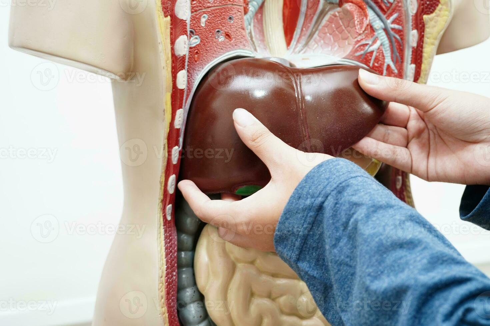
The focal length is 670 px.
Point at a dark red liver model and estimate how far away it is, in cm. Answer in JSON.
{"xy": [279, 111], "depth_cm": 61.4}
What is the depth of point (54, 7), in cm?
55.0
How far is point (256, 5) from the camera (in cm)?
68.2
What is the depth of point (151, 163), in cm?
63.1
